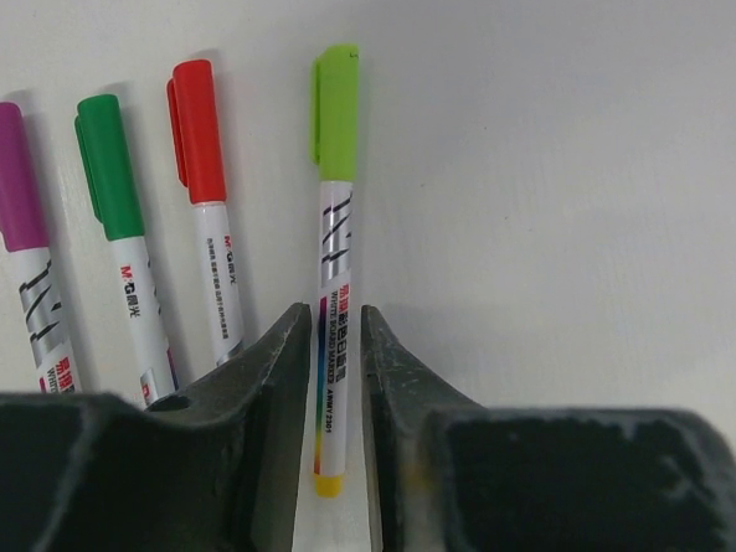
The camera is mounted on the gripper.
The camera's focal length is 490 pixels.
Query: Rotating the picture 90 degrees counterclockwise, which would sit farther left, the yellow cap located at (x=328, y=484) or the lime-green cap located at (x=336, y=68)?
Result: the lime-green cap
Query: If the photo is trimmed a little at a time from the bottom, which of the yellow cap located at (x=328, y=484) or the lime-green cap located at (x=336, y=68) gets cut off first?
Result: the yellow cap
